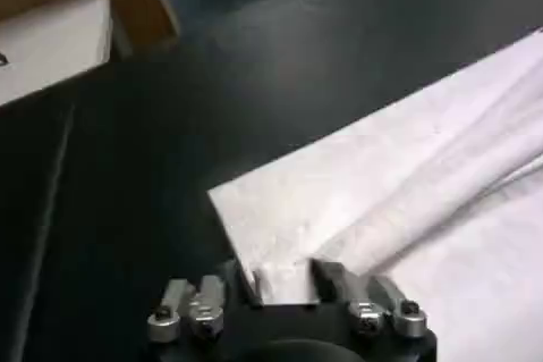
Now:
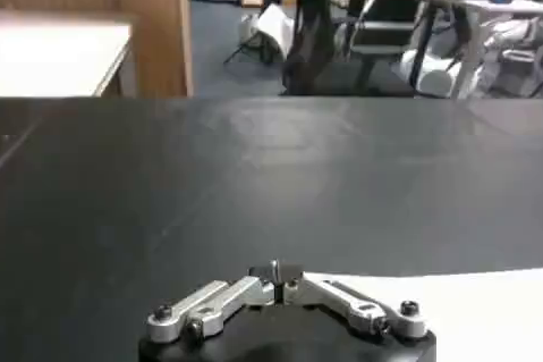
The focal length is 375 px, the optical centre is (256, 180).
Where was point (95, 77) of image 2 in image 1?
[99, 48]
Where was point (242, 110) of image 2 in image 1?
[220, 28]
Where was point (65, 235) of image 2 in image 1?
[130, 152]
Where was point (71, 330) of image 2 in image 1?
[157, 194]
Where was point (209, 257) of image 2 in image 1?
[224, 131]
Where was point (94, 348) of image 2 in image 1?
[173, 197]
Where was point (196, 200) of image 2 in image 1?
[206, 102]
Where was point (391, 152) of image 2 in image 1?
[345, 15]
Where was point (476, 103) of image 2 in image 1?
out of view
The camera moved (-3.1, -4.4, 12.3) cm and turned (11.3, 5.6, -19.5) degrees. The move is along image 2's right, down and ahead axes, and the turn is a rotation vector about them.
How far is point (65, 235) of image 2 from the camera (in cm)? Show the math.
Match in image 1: (130, 152)
Lens distortion: small
Without the rotation = (130, 152) rotated by (-11.3, -5.6, 19.5) degrees = (94, 177)
Disparity in y = 177 − 235 = -58 px
Pixels from centre = 177 − 180 = -3 px
Depth = (focal length × move down − pixels from centre × move ahead) ÷ disparity = (375 × (-4.4) − (-3) × 12.3) ÷ (-58) = (-1650 − (-36.9)) ÷ (-58) = -1613.1 ÷ (-58) = 27.8 cm
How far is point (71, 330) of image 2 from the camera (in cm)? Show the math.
Match in image 1: (157, 194)
Lens distortion: small
Without the rotation = (157, 194) rotated by (-11.3, -5.6, 19.5) degrees = (103, 227)
Disparity in y = 227 − 330 = -103 px
Pixels from centre = 227 − 180 = 47 px
Depth = (focal length × move down − pixels from centre × move ahead) ÷ disparity = (375 × (-4.4) − 47 × 12.3) ÷ (-103) = (-1650 − 578.1) ÷ (-103) = -2228.1 ÷ (-103) = 21.6 cm
